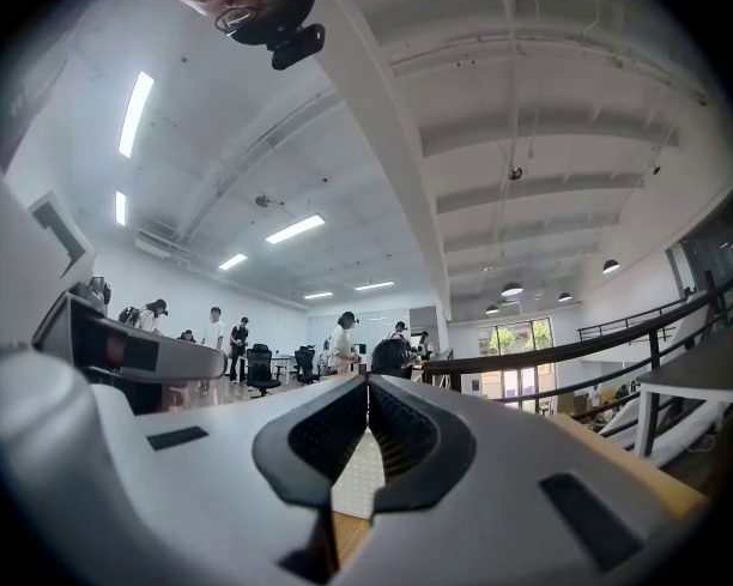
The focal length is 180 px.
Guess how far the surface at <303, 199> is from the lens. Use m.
about 3.271 m
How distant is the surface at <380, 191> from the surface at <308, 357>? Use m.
about 4.122 m
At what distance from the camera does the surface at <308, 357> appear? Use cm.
about 429.6 cm
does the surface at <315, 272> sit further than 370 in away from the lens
no
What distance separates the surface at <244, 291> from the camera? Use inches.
about 228.4 in
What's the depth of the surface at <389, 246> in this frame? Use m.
about 5.084 m
